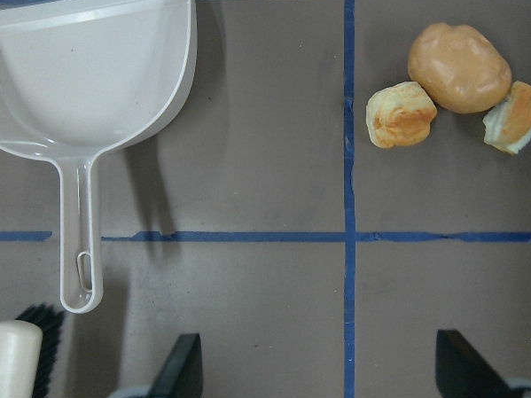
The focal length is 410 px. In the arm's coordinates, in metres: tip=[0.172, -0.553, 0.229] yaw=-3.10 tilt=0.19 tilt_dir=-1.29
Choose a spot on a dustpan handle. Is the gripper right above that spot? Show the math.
Dustpan handle: pixel (81, 268)
Spot straight below the gripper: (310, 272)
Gap right in the picture ~ -0.191 m
Gap up in the picture ~ 0.014 m
Picture right, in the arm's axes = (cos(yaw), sin(yaw)) = (cos(-3.10), sin(-3.10)) = (-0.999, -0.042)
Picture up, in the arm's axes = (-sin(yaw), cos(yaw)) = (0.042, -0.999)
Move = gap right * picture right + gap up * picture up = -0.191 * (-0.999, -0.042) + 0.014 * (0.042, -0.999) = (0.191, -0.006) m
Target = tip + move = (0.172, -0.553) + (0.191, -0.006) = (0.363, -0.559) m
Distance to move = sqrt(0.191**2 + (-0.006)**2) = 0.191 m
Lined up (within 0.02 m)? 0.191 >= 0.02, so no
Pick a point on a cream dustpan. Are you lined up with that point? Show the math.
Cream dustpan: pixel (97, 66)
Spot straight below the gripper: (310, 272)
Gap right in the picture ~ -0.207 m
Gap up in the picture ~ 0.209 m
Picture right, in the arm's axes = (cos(yaw), sin(yaw)) = (cos(-3.10), sin(-3.10)) = (-0.999, -0.042)
Picture up, in the arm's axes = (-sin(yaw), cos(yaw)) = (0.042, -0.999)
Move = gap right * picture right + gap up * picture up = -0.207 * (-0.999, -0.042) + 0.209 * (0.042, -0.999) = (0.216, -0.200) m
Target = tip + move = (0.172, -0.553) + (0.216, -0.200) = (0.388, -0.753) m
Distance to move = sqrt(0.216**2 + (-0.200)**2) = 0.294 m
Lined up (within 0.02 m)? 0.294 >= 0.02, so no
